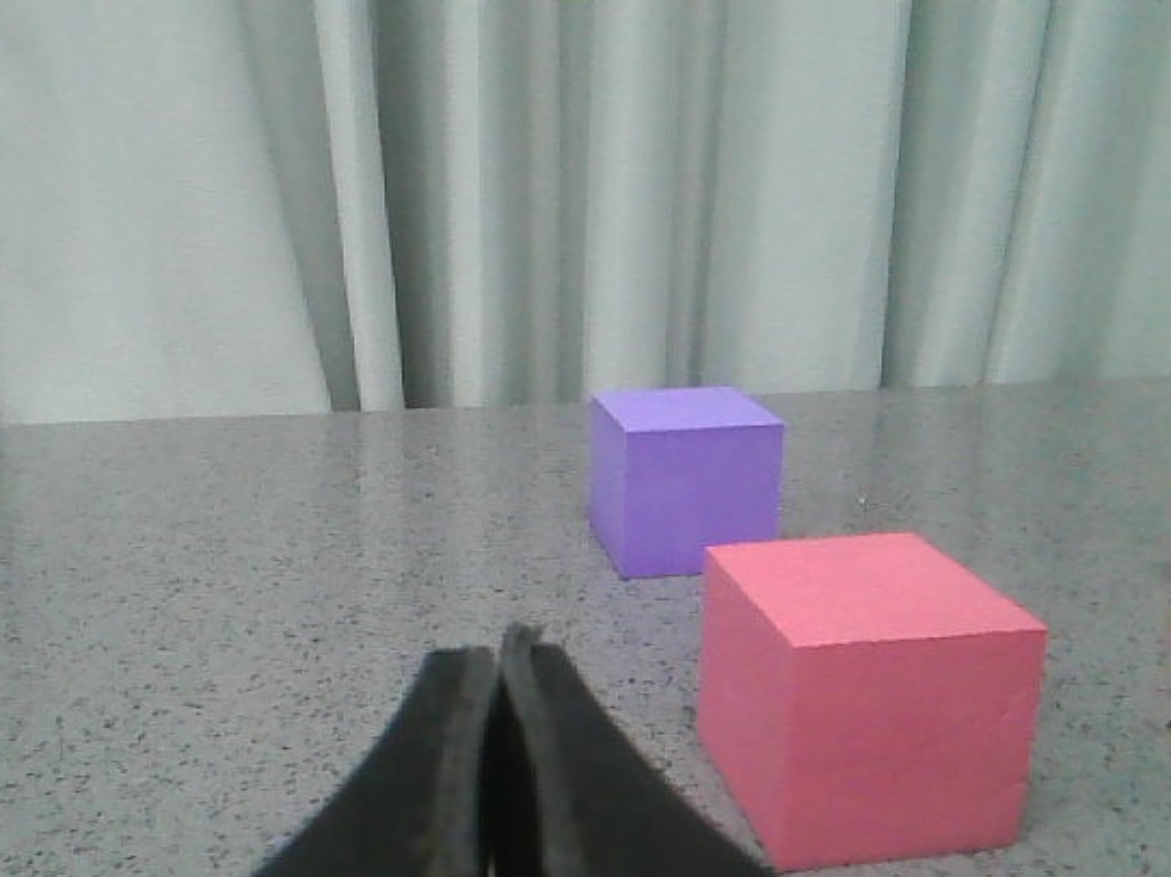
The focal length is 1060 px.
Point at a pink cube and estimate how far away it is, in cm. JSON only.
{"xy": [867, 711], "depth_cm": 23.8}
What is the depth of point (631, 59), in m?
0.609
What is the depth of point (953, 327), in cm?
68.2
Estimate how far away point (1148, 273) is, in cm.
71.1
